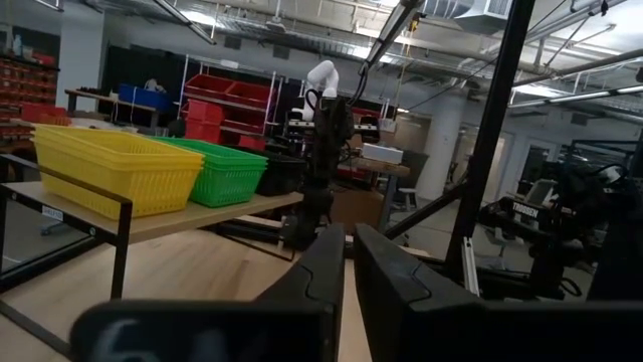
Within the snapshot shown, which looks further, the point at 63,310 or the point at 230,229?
the point at 230,229

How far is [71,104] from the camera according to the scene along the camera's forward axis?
11.719 feet

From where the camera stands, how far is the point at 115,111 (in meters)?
3.52

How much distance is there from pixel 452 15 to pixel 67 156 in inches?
111.46

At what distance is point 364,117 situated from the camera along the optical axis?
0.66m

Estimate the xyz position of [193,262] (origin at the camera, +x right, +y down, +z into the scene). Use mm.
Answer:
(-236, 142, 585)

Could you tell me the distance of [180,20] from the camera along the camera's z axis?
3.85 meters

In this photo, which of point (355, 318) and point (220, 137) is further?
point (220, 137)

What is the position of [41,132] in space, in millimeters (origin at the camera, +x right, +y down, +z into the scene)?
(-296, -55, 338)

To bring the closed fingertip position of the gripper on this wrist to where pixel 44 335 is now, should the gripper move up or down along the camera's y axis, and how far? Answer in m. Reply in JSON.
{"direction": "down", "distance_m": 0.146}

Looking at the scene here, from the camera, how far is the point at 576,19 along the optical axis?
94.35 inches

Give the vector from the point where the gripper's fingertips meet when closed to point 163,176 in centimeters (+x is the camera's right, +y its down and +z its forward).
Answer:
(-18.2, -2.7, 23.7)

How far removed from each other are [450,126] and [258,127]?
241.6cm

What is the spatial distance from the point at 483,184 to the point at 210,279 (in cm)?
61.9

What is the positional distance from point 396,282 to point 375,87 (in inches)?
166.39

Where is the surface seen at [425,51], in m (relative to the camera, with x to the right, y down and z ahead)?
(1.145, -1.495, 3.656)

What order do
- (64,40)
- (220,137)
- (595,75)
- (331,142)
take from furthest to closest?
1. (64,40)
2. (595,75)
3. (220,137)
4. (331,142)

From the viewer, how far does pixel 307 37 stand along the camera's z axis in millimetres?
3785

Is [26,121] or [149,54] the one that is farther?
[149,54]

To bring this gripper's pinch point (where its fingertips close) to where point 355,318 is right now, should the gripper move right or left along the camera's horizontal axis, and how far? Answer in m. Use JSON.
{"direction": "right", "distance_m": 0.040}

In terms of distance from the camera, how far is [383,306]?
7.6 centimetres

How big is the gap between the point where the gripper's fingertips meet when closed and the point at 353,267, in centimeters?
63.6

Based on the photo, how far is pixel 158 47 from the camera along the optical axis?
12.811 ft

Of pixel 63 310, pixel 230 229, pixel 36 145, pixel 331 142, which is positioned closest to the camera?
pixel 36 145

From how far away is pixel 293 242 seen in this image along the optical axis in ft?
2.52

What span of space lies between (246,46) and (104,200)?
411.2 cm

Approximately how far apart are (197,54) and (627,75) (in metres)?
4.47
